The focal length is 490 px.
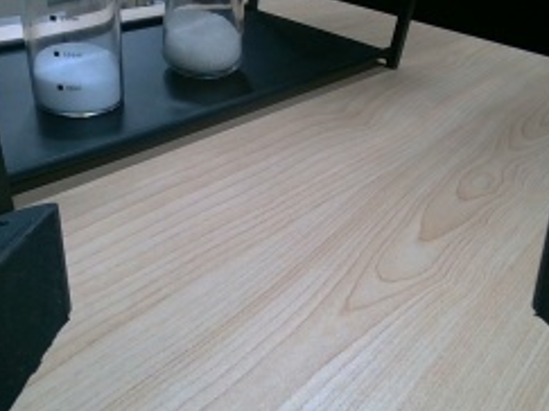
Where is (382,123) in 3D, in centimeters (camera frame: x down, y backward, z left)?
(-7.5, -45.0, -9.8)

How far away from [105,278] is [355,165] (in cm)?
20.8

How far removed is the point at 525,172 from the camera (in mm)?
400

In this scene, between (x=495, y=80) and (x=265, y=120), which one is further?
(x=495, y=80)

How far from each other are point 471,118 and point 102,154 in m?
0.347

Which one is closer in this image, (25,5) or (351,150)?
(25,5)

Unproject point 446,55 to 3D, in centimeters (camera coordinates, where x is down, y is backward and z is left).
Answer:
(-20.2, -66.6, -22.9)

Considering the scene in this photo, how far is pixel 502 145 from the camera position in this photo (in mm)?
440

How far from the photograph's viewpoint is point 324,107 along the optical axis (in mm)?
465

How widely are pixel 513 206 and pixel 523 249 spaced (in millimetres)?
52

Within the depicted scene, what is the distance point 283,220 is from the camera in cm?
30.5

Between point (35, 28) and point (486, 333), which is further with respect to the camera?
point (35, 28)

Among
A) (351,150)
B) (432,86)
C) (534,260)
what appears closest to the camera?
(534,260)

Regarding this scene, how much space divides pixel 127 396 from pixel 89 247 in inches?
3.79

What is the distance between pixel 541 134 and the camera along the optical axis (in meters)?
0.470

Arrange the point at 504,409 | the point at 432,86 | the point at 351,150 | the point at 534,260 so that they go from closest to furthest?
the point at 504,409
the point at 534,260
the point at 351,150
the point at 432,86

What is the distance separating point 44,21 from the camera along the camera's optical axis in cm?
32.1

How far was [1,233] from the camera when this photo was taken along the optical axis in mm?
76

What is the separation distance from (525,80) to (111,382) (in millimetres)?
600

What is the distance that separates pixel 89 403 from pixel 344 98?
37.9 cm

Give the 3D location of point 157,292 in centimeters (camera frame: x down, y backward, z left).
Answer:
(4.3, -24.1, 5.8)

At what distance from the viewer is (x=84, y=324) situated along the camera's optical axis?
220mm

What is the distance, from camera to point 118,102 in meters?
0.379
